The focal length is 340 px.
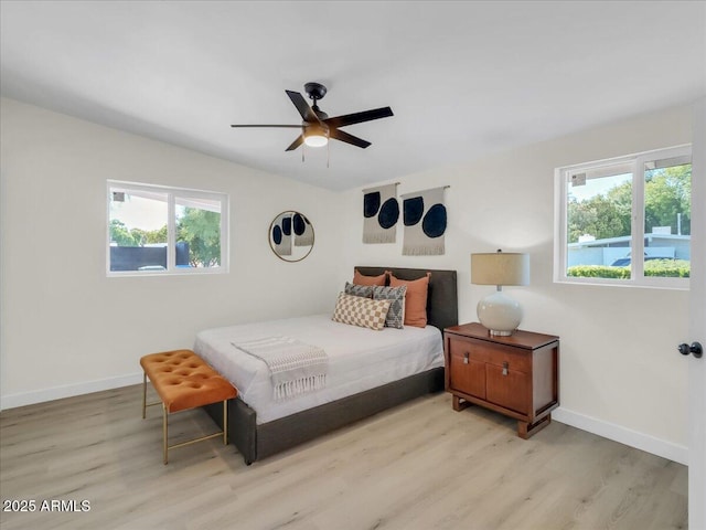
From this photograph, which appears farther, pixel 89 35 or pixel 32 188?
pixel 32 188

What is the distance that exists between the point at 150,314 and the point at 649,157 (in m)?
4.58

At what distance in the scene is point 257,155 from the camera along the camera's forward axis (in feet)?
12.4

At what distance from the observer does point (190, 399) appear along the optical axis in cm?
209

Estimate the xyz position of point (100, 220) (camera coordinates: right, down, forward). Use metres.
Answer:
(-2.47, -0.44, 3.35)

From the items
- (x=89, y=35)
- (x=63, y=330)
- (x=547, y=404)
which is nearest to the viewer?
(x=89, y=35)

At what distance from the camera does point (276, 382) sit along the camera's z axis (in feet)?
7.38

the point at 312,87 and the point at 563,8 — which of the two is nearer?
the point at 563,8

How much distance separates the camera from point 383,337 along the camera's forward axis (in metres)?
3.08

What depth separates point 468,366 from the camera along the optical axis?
9.32ft

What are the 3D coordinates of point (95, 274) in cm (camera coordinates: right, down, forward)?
(-251, 9, 333)

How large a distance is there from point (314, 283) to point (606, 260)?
11.0ft

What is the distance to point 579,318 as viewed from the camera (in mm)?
2648

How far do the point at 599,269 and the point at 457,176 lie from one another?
1.55 m

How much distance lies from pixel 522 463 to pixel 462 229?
82.9 inches

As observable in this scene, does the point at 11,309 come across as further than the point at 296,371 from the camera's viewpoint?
Yes

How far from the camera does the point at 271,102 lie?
8.51 feet

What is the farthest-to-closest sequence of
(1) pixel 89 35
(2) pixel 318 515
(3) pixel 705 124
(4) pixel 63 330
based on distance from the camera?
(4) pixel 63 330
(1) pixel 89 35
(2) pixel 318 515
(3) pixel 705 124

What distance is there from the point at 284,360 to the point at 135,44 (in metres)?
2.22

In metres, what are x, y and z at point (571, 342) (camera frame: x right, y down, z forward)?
(1.72, 0.61, 2.69)

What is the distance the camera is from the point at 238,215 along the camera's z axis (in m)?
4.15

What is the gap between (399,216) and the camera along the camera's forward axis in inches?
165

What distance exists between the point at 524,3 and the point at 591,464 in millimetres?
2641
